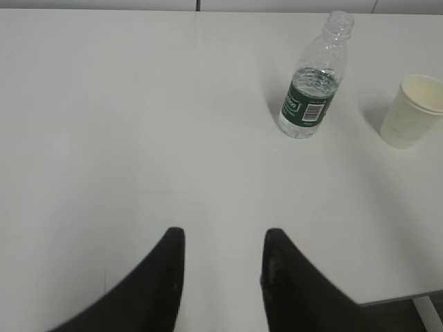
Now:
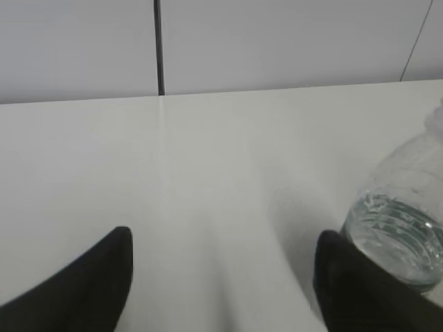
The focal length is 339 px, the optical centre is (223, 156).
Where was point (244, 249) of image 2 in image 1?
[345, 123]
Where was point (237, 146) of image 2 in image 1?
[354, 69]
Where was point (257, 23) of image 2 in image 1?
out of view
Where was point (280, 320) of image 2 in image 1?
[356, 155]
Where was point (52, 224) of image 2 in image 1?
[246, 90]
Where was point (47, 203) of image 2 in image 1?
[243, 80]
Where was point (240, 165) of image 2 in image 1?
[354, 81]
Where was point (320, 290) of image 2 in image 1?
on the gripper
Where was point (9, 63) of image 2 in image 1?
out of view
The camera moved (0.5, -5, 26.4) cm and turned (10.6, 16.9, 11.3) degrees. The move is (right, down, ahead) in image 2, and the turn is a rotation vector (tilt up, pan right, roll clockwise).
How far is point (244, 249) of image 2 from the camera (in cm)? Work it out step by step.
In image 1: (345, 123)
Lens distortion: small
Without the rotation = (345, 123) rotated by (-10.6, -16.9, -11.3) degrees = (238, 174)
Shift in y = 174 - 249 = -75 px
Pixels from centre = 174 - 156 = 18 px
Depth = (focal length * move down - pixels from centre * move ahead) / shift = (339 * (-5) - 18 * 26.4) / (-75) = (-1695 - 475.2) / (-75) = -2170.2 / (-75) = 28.9 cm
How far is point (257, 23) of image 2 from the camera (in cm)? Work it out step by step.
In image 1: out of view, so can't triangulate
Estimated depth ≈ 48.5 cm
